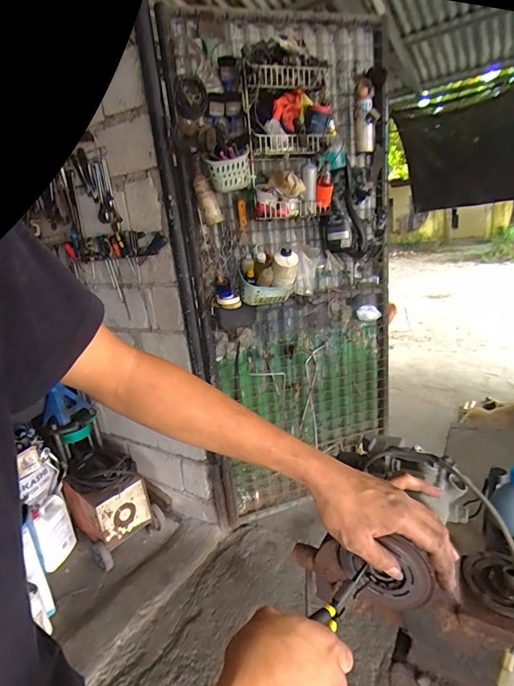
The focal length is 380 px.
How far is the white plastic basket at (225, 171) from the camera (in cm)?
133.2
